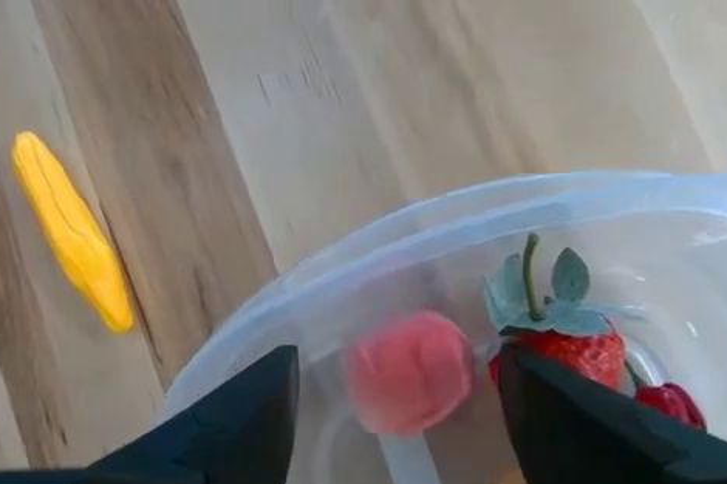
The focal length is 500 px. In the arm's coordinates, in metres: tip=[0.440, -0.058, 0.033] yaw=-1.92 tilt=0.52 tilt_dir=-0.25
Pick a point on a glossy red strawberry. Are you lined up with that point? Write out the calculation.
Glossy red strawberry: pixel (557, 336)
Spot straight below the gripper: (400, 365)
Offset right in the image: about 0.035 m
Offset up in the image: about 0.007 m
Image right, in the arm's axes = (cos(yaw), sin(yaw)) = (cos(-1.92), sin(-1.92)) = (-0.342, -0.940)
Image up, in the arm's axes = (-sin(yaw), cos(yaw)) = (0.940, -0.342)
Move = offset right * image right + offset up * image up = 0.035 * (-0.342, -0.940) + 0.007 * (0.940, -0.342) = (-0.005, -0.035) m
New position = tip + move = (0.440, -0.058) + (-0.005, -0.035) = (0.435, -0.093) m
Distance to move = sqrt((-0.005)^2 + (-0.035)^2) = 0.035 m
Lined up (within 0.02 m)? 0.035 >= 0.02, so no
